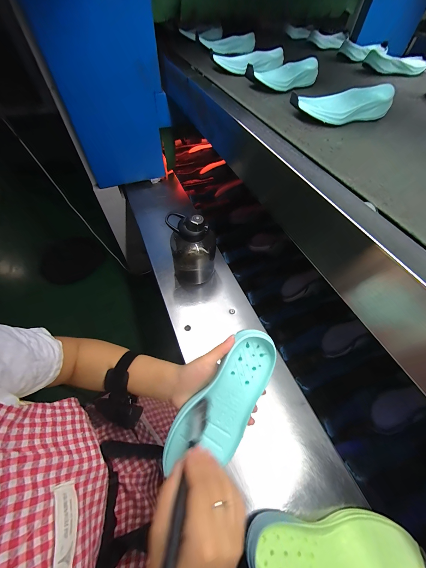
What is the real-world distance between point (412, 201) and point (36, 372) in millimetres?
515

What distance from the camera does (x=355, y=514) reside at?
411 millimetres

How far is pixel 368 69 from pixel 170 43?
0.623 meters

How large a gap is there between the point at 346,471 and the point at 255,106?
2.589ft

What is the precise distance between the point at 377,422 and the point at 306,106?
70.7 cm

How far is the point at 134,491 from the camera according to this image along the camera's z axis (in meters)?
0.322

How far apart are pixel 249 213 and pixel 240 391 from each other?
29.93 inches

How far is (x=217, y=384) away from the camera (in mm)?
314

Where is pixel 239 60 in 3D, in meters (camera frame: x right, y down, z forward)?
(0.072, -0.609, 0.572)

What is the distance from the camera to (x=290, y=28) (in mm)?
864

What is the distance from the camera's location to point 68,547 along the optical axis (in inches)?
7.45

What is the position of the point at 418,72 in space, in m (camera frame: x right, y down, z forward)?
(0.630, -0.650, 0.641)

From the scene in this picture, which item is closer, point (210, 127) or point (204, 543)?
point (204, 543)

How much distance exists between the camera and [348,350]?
60.9 cm

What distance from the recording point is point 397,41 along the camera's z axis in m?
0.821

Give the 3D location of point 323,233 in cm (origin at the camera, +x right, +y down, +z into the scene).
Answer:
(37.4, -17.3, 72.4)

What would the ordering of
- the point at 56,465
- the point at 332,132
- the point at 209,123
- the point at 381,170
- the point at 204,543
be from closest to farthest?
the point at 204,543 → the point at 56,465 → the point at 381,170 → the point at 332,132 → the point at 209,123

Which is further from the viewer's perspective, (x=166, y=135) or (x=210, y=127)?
(x=166, y=135)

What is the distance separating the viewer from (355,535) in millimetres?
391

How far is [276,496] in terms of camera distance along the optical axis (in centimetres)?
44.4

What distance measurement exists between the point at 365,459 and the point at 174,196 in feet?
3.818

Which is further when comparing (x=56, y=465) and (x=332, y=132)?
(x=332, y=132)

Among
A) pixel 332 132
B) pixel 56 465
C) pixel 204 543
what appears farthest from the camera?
pixel 332 132
